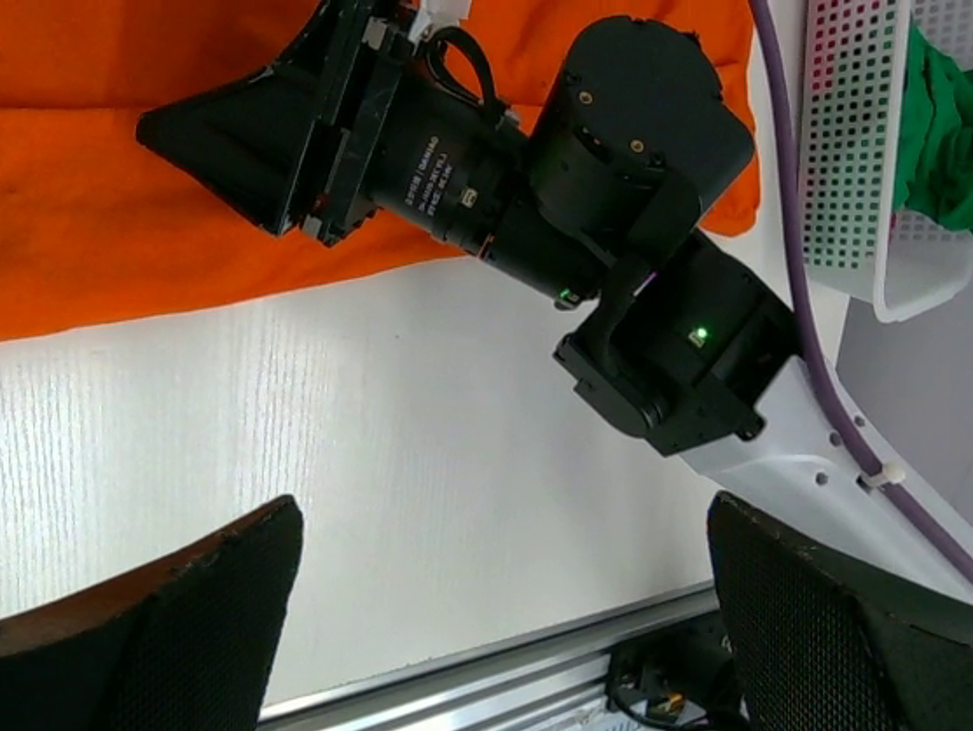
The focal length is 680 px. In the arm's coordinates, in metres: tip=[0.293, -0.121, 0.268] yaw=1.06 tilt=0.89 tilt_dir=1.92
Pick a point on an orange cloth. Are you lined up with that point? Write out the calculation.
Orange cloth: at (70, 228)
Where the gripper would land if lowered straight down: (187, 356)
Offset right in the image ≈ -0.043 m
Offset up in the image ≈ 0.063 m
Image right, in the arm's axes = (cos(yaw), sin(yaw)) = (cos(1.06), sin(1.06)) = (0.489, 0.872)
Image up, in the arm's axes = (-sin(yaw), cos(yaw)) = (-0.872, 0.489)
Move = offset right × image right + offset up × image up = -0.043 × (0.489, 0.872) + 0.063 × (-0.872, 0.489) = (-0.076, -0.007) m
Target = tip + move = (0.293, -0.121) + (-0.076, -0.007) = (0.217, -0.128) m
Length of the move = √((-0.076)² + (-0.007)²) = 0.076 m
Lined up (within 0.02 m)? 0.076 ≥ 0.02, so no
